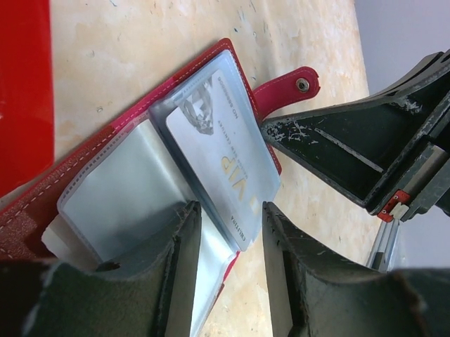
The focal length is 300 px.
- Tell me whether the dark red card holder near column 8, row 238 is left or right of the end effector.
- Left.
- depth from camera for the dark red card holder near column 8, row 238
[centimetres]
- Approximately 9.1 centimetres.
